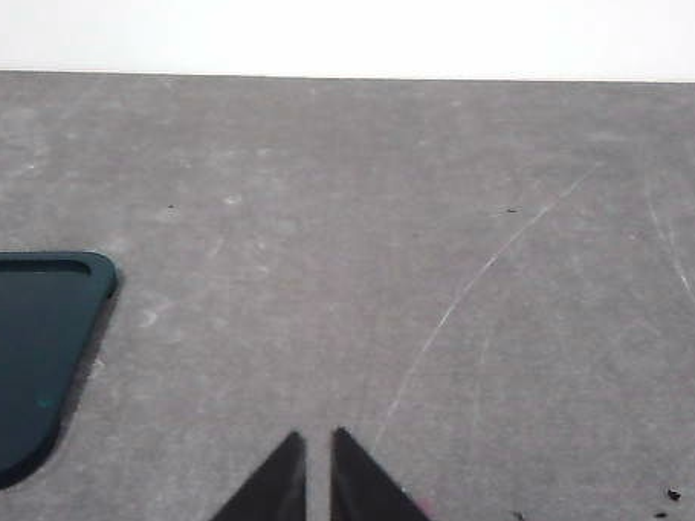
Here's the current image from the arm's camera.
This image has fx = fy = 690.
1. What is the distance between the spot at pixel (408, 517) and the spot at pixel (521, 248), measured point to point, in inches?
13.9
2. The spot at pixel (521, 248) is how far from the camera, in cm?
42.6
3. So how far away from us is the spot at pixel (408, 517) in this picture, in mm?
89
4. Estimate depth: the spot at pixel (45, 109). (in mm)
594
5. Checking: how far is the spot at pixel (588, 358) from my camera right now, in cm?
33.6
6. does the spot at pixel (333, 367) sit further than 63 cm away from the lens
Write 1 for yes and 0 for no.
0
